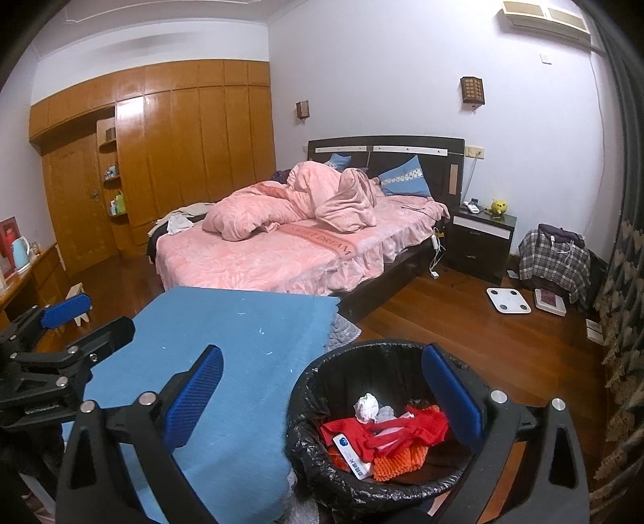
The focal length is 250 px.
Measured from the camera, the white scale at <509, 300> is 134 centimeters away.
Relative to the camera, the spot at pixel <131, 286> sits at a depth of 194 centimeters.
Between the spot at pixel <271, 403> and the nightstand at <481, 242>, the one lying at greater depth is the nightstand at <481, 242>.
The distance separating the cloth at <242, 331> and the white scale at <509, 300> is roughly 167 centimeters.
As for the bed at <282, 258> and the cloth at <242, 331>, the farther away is the bed.
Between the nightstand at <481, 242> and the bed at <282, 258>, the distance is 143 centimeters.
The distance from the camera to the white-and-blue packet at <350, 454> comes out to 36 centimeters.
